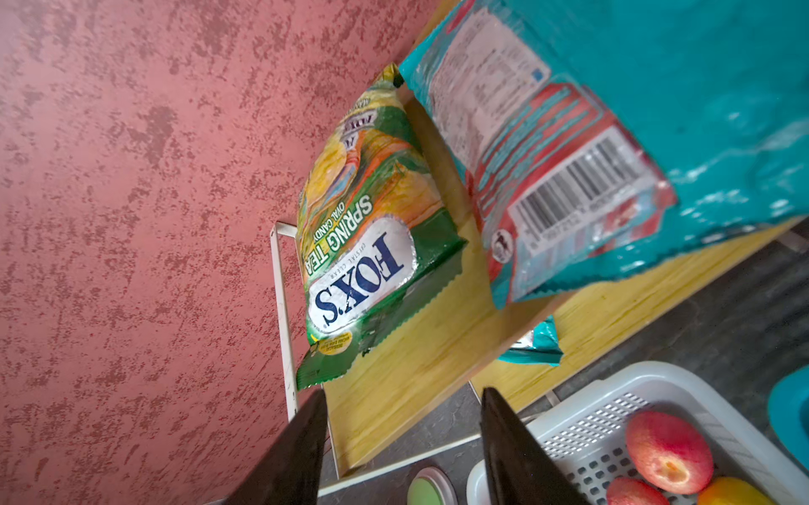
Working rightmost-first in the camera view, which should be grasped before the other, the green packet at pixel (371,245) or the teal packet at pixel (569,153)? The teal packet.
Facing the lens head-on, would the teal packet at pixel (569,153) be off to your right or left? Left.
